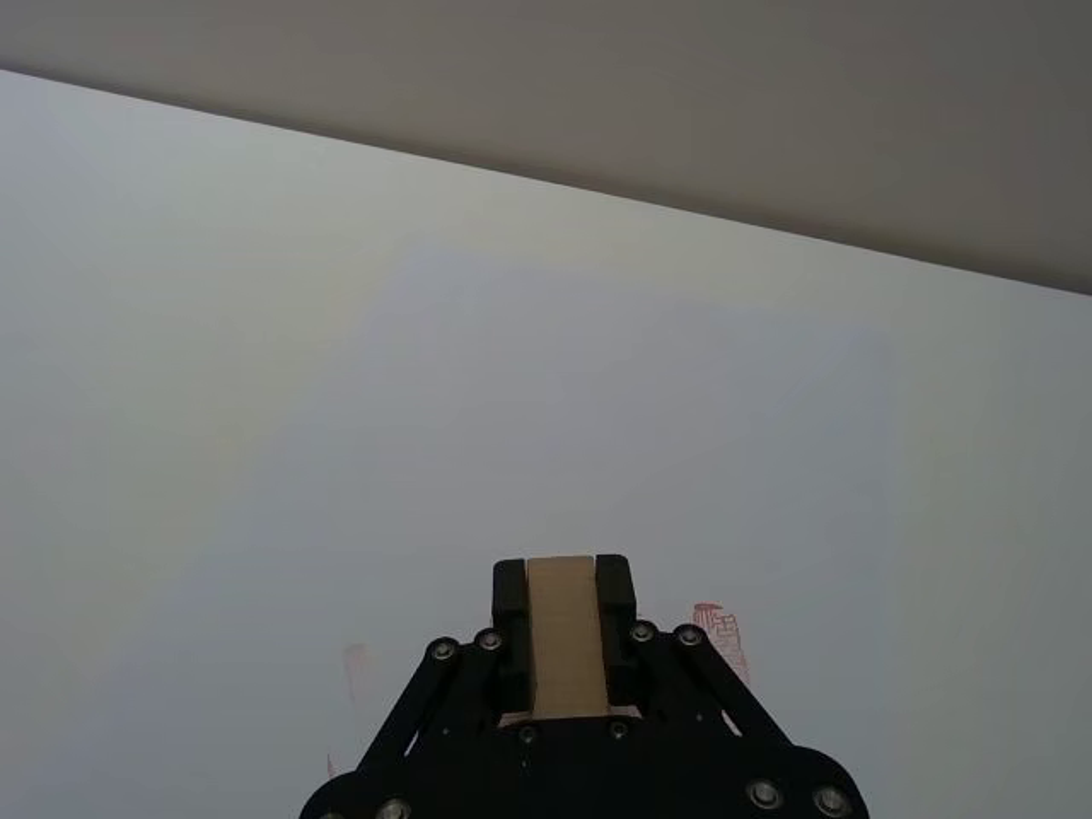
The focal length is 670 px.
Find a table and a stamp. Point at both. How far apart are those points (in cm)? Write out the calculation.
Table: pixel (120, 239), depth ≈ 27.8 cm
Stamp: pixel (562, 649), depth ≈ 14.7 cm
Gap in the image plane ≈ 21.9 cm
Depth gap = 27.8 - 14.7 = 13.1 cm
Distance = sqrt(gap in the image plane^2 + depth gap^2) = sqrt(21.9^2 + 13.1^2) = 25.5 cm
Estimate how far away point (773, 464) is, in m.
0.203
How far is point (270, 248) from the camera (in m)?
0.269
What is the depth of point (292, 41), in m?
0.335
